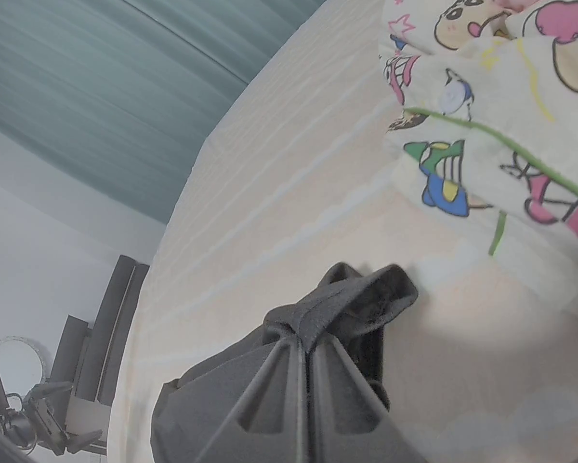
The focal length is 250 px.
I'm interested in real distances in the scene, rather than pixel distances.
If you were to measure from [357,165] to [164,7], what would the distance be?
1.52 metres

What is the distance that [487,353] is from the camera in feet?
0.26

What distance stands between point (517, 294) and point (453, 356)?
3.8 centimetres

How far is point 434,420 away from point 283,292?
141 mm

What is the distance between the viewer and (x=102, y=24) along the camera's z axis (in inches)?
37.04

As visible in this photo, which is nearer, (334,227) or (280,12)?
(334,227)

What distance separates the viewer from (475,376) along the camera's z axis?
8.0 cm

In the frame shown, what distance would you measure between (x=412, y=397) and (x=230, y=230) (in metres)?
0.30

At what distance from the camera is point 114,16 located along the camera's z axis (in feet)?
3.02

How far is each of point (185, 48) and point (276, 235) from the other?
145.8 centimetres

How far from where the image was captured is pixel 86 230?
5.883ft

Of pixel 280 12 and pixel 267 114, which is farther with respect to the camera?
pixel 280 12

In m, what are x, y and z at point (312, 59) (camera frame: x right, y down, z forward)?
(0.045, -0.342, 0.430)

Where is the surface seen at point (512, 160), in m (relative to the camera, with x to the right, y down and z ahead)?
(0.081, -0.024, 0.068)

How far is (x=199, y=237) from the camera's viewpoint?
0.47m

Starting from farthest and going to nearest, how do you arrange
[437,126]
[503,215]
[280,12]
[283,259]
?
[280,12]
[283,259]
[437,126]
[503,215]

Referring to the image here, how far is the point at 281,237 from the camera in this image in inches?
9.49

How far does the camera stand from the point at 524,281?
7.4 cm

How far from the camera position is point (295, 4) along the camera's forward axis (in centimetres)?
95.2

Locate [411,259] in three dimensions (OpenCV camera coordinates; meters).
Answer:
(0.066, 0.016, 0.128)

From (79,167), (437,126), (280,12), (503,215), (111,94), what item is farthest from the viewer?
(79,167)

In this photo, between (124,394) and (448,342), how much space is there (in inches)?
27.78
